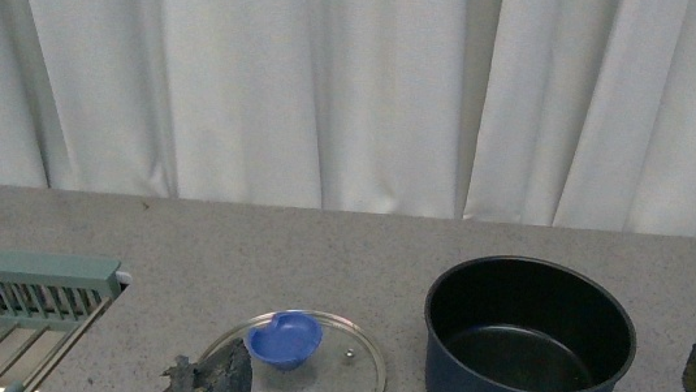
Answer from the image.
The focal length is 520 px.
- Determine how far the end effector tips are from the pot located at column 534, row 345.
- 42.5 centimetres away.
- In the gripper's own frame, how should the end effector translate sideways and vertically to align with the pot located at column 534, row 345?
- Move 10.8 centimetres to the right and 25.5 centimetres down.
